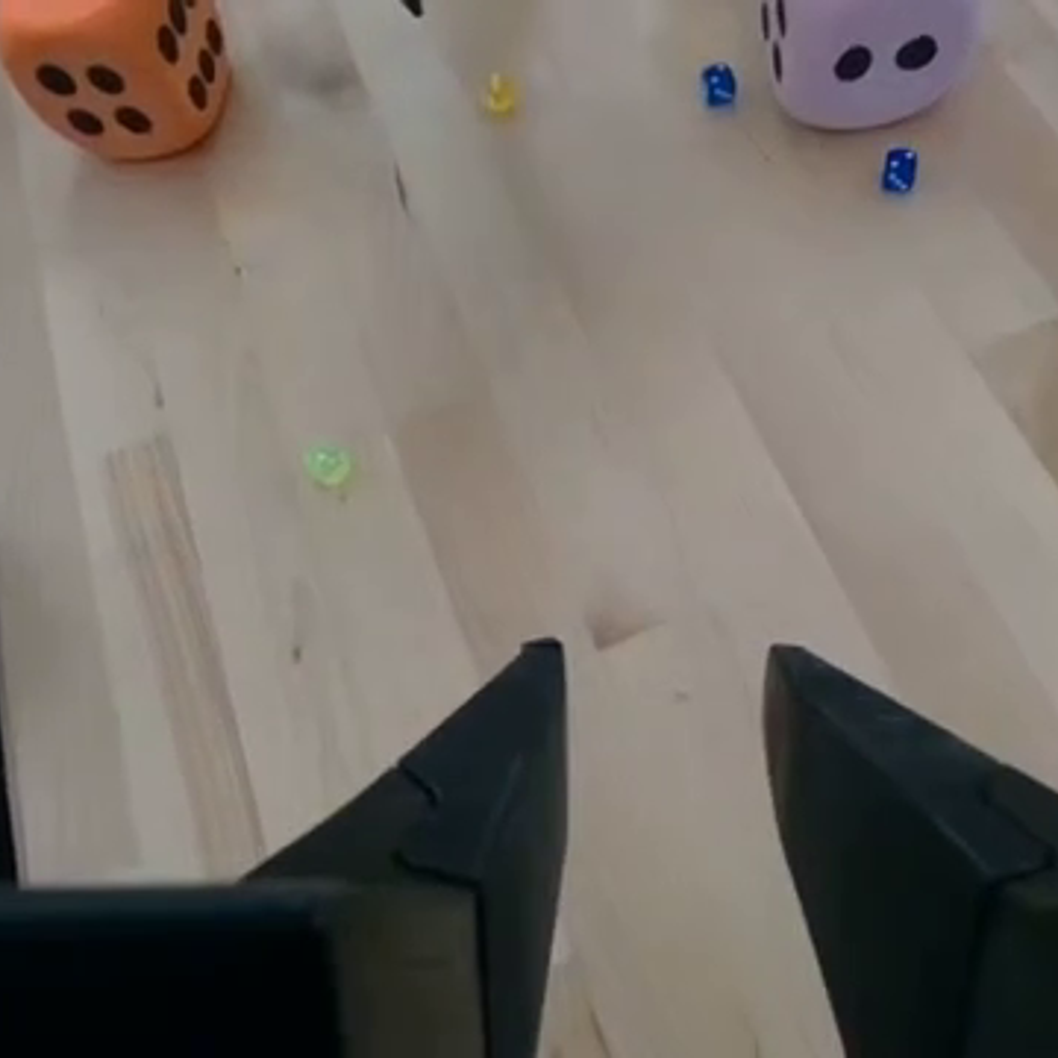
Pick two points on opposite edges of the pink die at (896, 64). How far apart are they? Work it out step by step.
True size ≈ 8.4 cm
Edges: (771, 64), (965, 64)
Size in the image = 965 − 771 = 194 px
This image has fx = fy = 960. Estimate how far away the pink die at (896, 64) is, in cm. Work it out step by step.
Depth = focal length × true size ÷ size in the image = 960 × 8.4 ÷ 194 = 41.6 cm
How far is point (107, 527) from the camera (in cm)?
41.4
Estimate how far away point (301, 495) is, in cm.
40.7
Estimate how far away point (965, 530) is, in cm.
36.3
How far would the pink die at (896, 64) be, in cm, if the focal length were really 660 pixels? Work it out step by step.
Depth = focal length × true size ÷ size in the image = 660 × 8.4 ÷ 194 = 28.6 cm
